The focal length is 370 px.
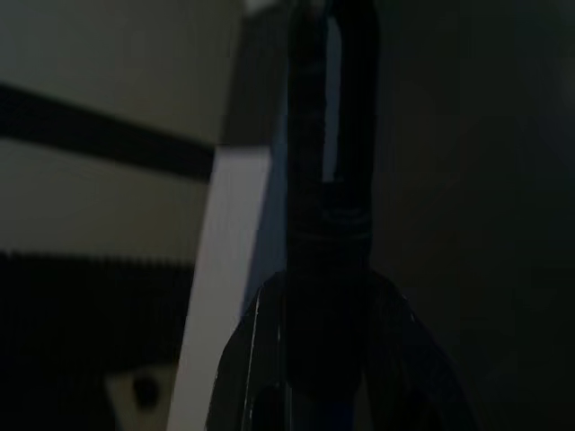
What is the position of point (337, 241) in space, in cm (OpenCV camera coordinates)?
(1.1, 0.6, 7.9)

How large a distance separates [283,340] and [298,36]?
0.061 meters

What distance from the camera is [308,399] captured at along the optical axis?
0.089m

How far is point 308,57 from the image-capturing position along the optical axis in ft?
0.233

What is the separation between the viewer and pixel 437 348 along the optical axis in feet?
0.241

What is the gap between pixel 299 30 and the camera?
70 mm

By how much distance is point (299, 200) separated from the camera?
7.8 centimetres

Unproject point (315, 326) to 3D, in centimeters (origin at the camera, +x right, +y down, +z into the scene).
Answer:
(0.7, 2.6, 8.4)

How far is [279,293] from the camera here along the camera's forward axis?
0.277ft

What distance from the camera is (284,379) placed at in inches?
2.63

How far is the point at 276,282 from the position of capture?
87 millimetres

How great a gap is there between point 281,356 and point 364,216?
0.034 meters

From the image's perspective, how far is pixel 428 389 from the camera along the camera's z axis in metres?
0.064

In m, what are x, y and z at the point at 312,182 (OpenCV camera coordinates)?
(0.005, -0.006, 0.076)

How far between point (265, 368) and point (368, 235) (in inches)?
1.38

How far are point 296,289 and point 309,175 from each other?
2.7cm
